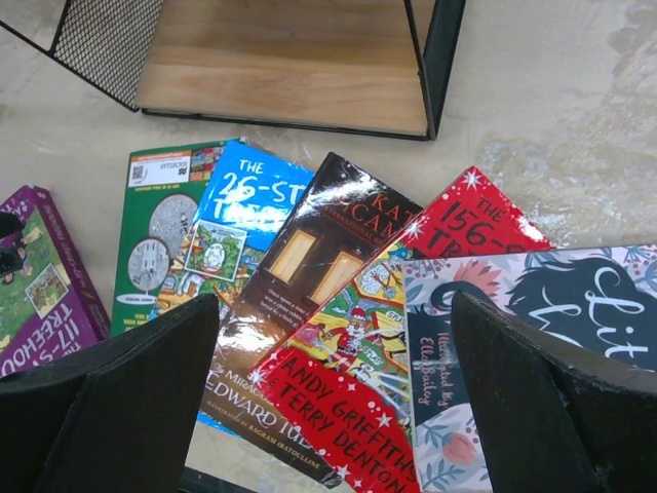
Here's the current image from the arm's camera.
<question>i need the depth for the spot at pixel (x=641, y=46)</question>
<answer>0.276 m</answer>
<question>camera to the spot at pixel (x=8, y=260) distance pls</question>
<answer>0.223 m</answer>
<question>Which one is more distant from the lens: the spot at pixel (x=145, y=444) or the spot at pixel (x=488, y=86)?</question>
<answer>The spot at pixel (x=488, y=86)</answer>
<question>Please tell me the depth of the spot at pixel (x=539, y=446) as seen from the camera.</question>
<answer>0.085 m</answer>
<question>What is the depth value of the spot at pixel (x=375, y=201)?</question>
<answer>0.276 m</answer>
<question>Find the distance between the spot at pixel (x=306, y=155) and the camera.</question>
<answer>0.340 m</answer>
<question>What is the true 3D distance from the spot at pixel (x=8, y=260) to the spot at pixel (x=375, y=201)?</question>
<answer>0.220 m</answer>
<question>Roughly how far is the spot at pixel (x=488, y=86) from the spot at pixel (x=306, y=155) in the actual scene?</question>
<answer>0.151 m</answer>
